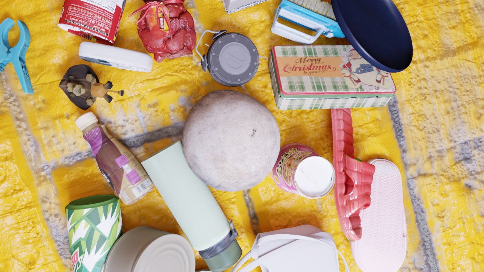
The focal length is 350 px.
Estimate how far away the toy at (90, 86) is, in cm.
56.7
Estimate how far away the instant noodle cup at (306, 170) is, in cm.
60.4
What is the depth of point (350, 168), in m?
0.574
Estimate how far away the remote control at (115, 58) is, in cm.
57.4
